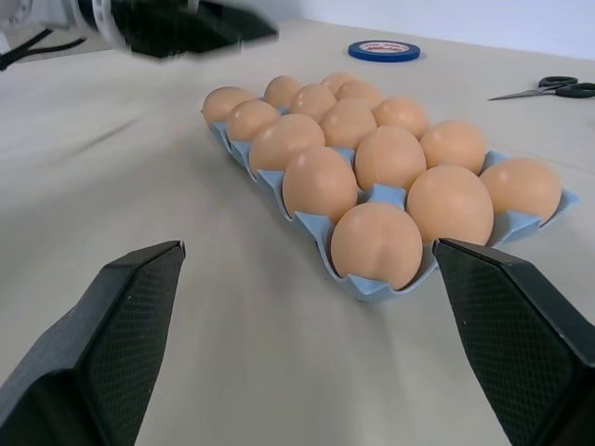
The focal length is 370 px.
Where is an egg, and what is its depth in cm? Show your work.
Position in the image: (376, 245)
Endpoints: (333, 232), (422, 253)
Apparent span = sqrt((422 - 333)**2 + (253 - 232)**2) = 91 px
Physical span ~ 4.0 cm
Distance = focal length * physical span / apparent span = 370 * 4.0 / 91 = 16.3 cm
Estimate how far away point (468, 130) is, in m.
0.232
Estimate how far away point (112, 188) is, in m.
0.278
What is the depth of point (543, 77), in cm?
45.2
